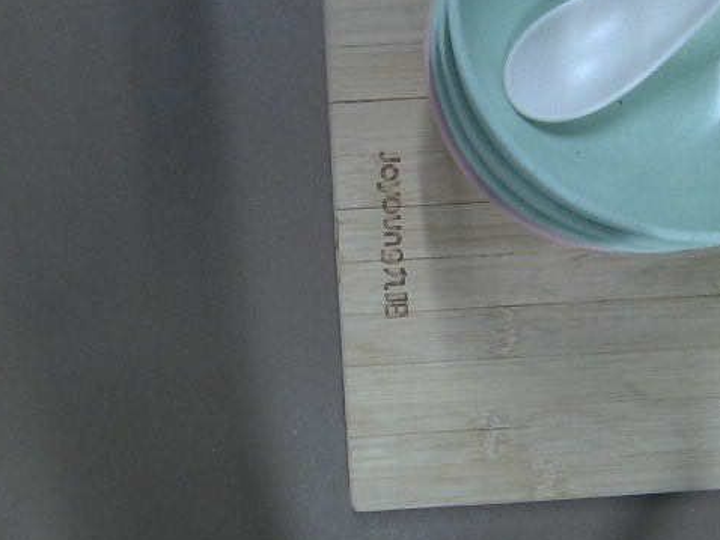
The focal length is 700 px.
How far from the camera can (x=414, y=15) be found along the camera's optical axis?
0.946ft

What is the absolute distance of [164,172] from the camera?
0.30 m

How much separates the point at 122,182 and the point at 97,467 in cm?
12.6

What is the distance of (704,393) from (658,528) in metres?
0.07

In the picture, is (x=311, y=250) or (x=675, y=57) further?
(x=311, y=250)

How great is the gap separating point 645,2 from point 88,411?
0.882 ft

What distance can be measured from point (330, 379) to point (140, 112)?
0.14 meters

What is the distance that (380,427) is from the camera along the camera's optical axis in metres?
0.30

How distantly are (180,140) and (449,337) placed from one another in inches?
5.63

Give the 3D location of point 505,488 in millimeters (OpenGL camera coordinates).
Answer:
(62, -94, -301)

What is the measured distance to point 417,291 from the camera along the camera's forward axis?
29.4 centimetres

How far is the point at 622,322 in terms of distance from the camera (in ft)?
0.98

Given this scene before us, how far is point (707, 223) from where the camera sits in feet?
0.63

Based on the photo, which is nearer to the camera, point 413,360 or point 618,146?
point 618,146

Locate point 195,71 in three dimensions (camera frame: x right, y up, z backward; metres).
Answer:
(-0.071, 0.085, -0.297)

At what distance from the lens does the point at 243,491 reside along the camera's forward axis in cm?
30.7

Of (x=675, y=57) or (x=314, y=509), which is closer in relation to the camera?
(x=675, y=57)

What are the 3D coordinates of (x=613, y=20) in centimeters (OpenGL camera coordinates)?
(8.1, 8.0, -22.5)

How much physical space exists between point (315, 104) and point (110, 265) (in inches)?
4.44

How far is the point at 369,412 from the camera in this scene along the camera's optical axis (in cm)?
29.8

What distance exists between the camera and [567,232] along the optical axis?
21.8 cm
